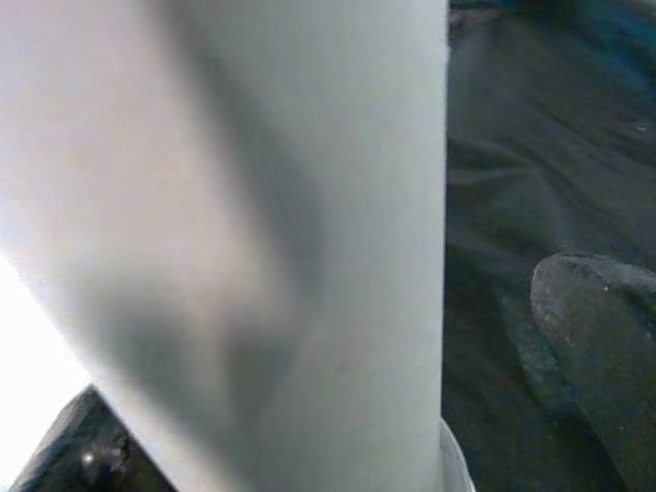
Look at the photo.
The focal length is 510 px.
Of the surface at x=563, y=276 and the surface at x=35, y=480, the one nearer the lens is the surface at x=35, y=480.
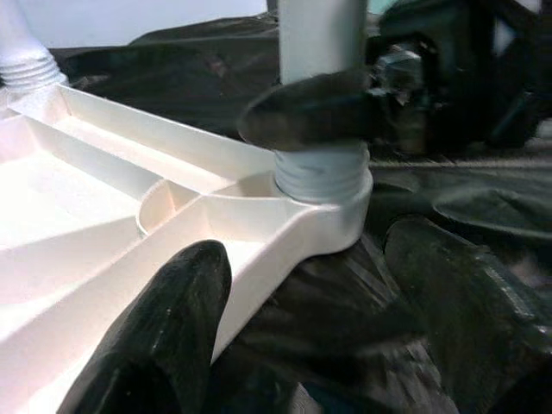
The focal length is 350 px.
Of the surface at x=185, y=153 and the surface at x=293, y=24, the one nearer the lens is the surface at x=293, y=24.
